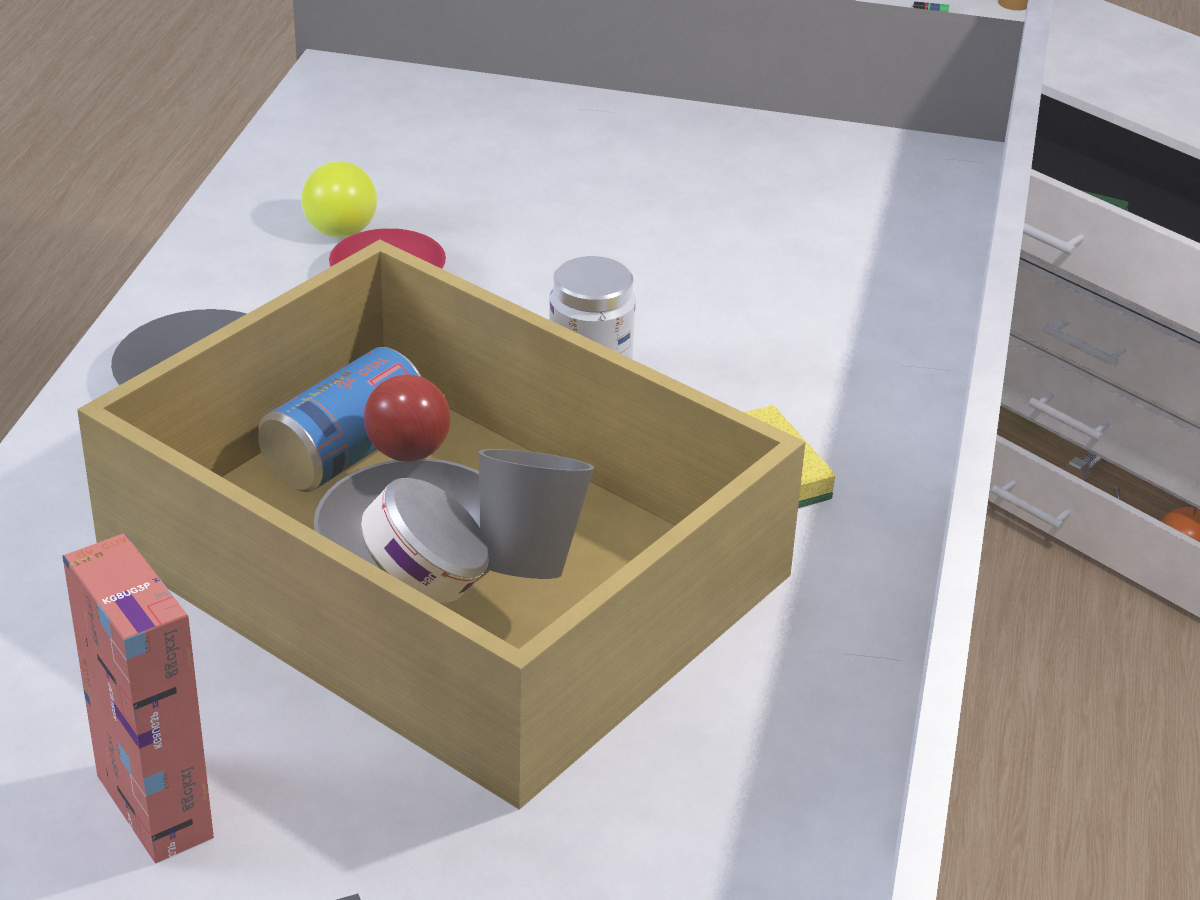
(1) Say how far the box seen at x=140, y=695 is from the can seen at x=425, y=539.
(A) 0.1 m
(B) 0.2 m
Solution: (B) 0.2 m
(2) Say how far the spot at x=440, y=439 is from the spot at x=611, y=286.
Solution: 0.2 m
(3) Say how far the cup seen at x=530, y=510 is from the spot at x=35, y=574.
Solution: 0.4 m
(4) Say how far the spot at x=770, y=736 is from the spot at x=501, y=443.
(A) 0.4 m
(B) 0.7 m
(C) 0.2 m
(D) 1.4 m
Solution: (A) 0.4 m
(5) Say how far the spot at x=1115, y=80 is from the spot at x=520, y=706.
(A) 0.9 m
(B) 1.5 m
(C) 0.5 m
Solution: (B) 1.5 m
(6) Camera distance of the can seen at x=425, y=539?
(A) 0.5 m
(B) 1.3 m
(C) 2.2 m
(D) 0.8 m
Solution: (B) 1.3 m
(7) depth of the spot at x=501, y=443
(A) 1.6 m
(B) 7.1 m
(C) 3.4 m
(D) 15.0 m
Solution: (A) 1.6 m
